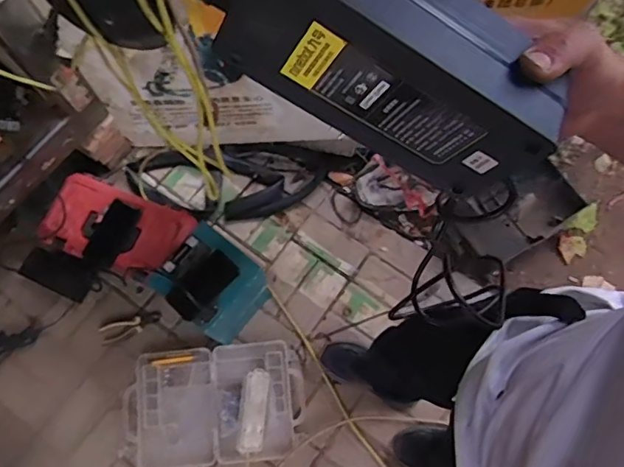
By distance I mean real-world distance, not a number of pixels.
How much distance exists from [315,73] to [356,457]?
121.2 centimetres

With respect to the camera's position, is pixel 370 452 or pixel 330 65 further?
pixel 370 452

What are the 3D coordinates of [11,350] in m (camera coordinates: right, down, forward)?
(-0.756, 0.294, 1.386)

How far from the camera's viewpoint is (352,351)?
1388 millimetres

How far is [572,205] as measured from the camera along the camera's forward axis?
153.4 cm

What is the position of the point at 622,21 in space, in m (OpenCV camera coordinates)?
(0.722, -0.493, 1.279)

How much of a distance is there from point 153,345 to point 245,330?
9.28 inches

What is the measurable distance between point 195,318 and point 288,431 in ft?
1.394

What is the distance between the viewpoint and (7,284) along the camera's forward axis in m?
1.416

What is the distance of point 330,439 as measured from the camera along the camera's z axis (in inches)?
53.12

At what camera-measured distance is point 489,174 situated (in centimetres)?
34.8

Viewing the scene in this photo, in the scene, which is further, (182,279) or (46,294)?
(46,294)

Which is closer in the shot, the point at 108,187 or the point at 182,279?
the point at 182,279

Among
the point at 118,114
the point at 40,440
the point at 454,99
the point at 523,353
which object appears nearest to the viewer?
the point at 454,99

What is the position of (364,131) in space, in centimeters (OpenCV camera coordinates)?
(3.3, -6.5, 35.0)

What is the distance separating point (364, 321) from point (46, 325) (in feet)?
2.684

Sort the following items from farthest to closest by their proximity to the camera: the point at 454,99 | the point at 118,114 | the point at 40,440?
the point at 40,440 > the point at 118,114 > the point at 454,99

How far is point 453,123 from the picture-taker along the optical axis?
321mm

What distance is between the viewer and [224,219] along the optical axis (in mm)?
1505

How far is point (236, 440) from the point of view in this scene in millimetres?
1322

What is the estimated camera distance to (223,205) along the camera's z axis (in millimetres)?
1508

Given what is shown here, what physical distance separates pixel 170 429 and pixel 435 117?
48.24 inches

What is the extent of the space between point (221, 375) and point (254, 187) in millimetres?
515
